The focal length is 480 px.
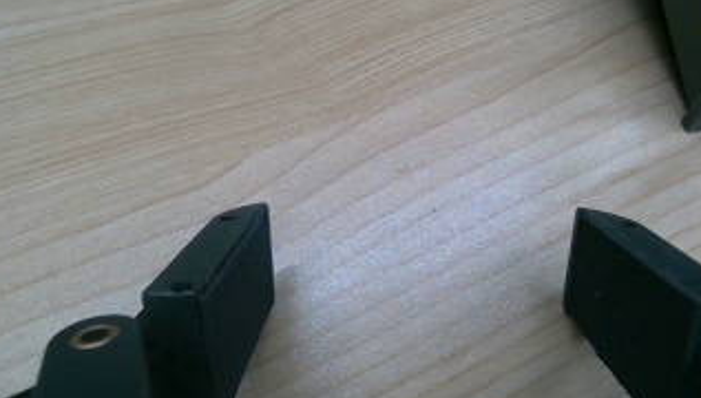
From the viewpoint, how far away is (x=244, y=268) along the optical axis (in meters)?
0.08

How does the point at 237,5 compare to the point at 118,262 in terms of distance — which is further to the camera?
the point at 237,5

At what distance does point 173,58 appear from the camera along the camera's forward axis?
0.489 feet

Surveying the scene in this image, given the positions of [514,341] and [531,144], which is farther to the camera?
[531,144]

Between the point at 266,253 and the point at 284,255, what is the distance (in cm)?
2.6

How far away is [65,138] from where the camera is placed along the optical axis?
135 millimetres

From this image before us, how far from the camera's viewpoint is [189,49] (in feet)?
0.49

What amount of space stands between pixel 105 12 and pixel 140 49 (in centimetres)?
2.3

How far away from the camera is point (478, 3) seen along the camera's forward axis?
0.516ft

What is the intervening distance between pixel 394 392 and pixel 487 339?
0.02 metres

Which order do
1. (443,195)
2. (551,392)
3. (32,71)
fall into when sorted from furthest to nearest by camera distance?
(32,71)
(443,195)
(551,392)

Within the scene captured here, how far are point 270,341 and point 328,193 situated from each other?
1.54 inches

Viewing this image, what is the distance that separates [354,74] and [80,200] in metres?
0.08

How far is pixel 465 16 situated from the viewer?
15.4cm

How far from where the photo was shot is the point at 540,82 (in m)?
0.14

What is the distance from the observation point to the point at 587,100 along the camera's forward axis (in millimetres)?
135

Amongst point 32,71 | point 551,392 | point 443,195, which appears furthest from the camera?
point 32,71

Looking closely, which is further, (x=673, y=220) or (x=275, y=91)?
(x=275, y=91)

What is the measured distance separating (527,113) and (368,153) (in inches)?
1.85

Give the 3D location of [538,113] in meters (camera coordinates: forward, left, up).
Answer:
(0.134, -0.053, 0.024)

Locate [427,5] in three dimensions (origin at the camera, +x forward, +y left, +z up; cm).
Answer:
(15.8, -2.5, 6.3)

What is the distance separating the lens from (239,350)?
7.6 cm

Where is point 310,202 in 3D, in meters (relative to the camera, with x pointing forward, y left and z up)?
(0.122, 0.010, -0.001)
